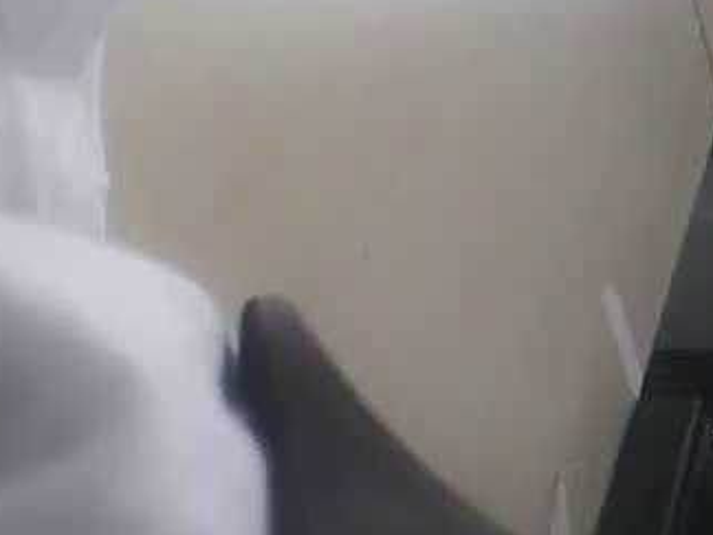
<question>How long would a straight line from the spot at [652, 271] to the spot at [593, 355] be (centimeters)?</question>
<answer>8.7</answer>
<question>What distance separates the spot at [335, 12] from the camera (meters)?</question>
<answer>0.281</answer>
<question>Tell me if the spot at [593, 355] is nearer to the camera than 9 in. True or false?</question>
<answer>False</answer>
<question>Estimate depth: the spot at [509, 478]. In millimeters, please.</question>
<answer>345</answer>
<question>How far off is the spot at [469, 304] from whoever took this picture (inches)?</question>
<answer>13.0</answer>
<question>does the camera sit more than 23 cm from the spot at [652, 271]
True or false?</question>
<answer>True</answer>
